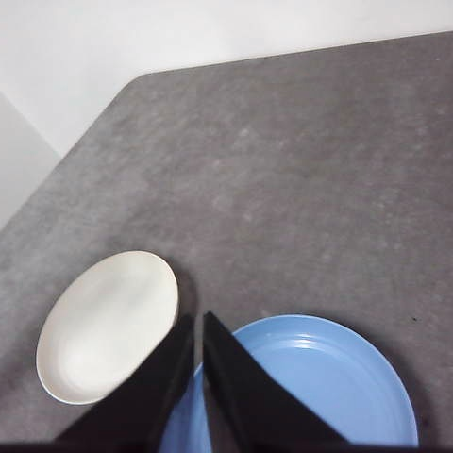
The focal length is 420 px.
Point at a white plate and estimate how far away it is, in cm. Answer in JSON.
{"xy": [111, 316], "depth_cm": 54.5}
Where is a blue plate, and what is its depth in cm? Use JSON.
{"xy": [324, 362], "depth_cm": 38.2}
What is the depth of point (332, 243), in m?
0.464
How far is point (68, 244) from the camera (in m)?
0.697
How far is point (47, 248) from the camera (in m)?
0.715
